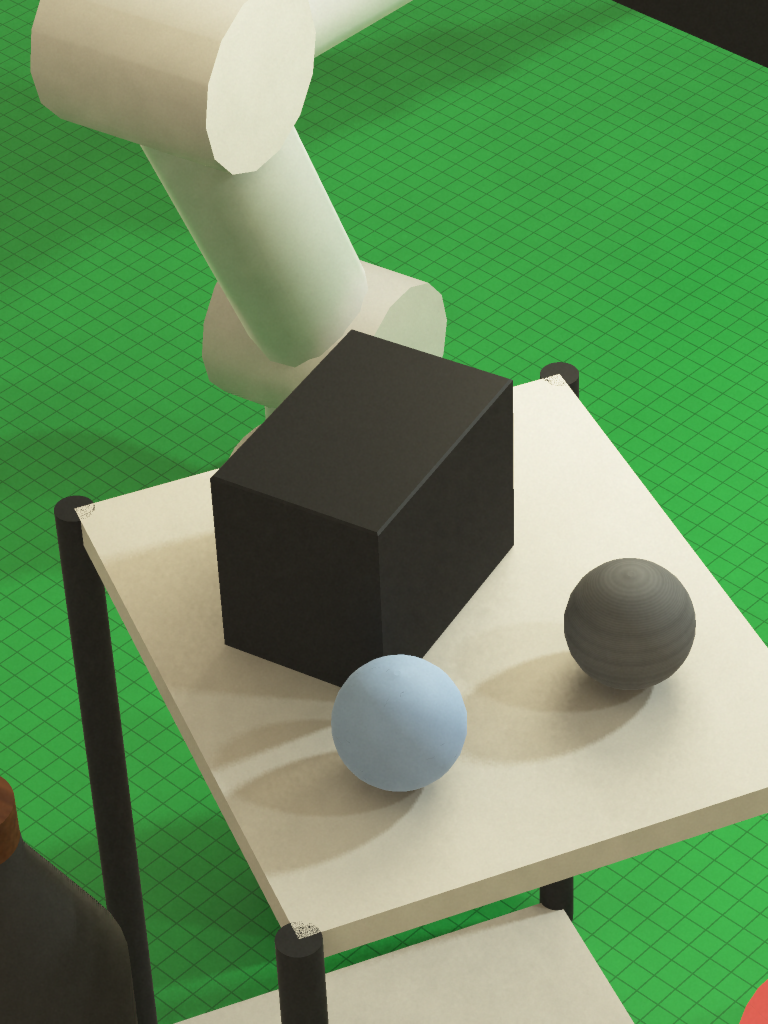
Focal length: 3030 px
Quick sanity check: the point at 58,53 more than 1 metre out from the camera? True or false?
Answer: true
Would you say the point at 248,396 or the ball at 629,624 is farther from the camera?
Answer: point at 248,396
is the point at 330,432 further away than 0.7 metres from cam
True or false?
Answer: true
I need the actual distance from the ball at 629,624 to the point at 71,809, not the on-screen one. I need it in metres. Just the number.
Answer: 0.5
